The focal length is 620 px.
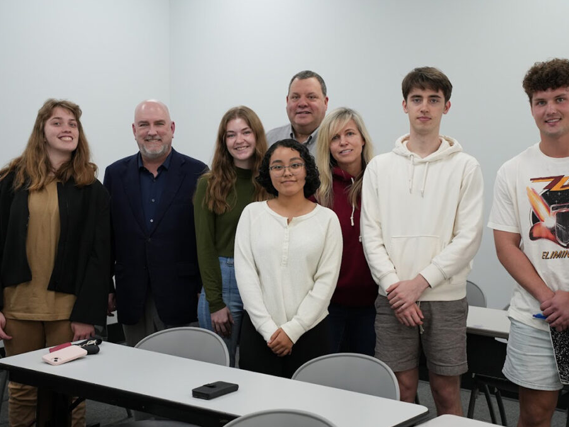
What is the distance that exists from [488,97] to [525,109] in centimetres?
30

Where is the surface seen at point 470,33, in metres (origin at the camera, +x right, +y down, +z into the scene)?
(1.43, -1.39, 4.74)

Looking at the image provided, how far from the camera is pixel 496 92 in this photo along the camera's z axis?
465 centimetres

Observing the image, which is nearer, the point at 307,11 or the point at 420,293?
the point at 420,293

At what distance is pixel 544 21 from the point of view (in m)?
4.42

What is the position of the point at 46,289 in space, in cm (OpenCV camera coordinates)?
(-121, 38, 318)

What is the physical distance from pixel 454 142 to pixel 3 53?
3936 millimetres

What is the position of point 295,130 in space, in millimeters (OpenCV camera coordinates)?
(63, -474, 3529)

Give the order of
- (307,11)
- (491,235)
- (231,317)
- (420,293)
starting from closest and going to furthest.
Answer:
(420,293) → (231,317) → (491,235) → (307,11)

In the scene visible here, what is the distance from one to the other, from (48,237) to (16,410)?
2.89 ft

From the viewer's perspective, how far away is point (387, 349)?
2.64 metres

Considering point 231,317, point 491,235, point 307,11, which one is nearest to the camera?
point 231,317

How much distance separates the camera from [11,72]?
5.14m

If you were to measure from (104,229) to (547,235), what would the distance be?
2.19m

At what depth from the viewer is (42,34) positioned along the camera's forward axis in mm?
5376

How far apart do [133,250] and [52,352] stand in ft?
2.86

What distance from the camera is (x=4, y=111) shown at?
510 cm

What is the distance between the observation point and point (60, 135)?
128 inches

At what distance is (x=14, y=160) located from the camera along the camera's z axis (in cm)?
331

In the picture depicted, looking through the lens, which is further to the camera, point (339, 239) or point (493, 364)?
point (493, 364)

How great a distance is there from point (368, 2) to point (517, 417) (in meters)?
3.45

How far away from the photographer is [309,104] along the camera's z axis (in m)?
3.41

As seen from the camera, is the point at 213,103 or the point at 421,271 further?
the point at 213,103
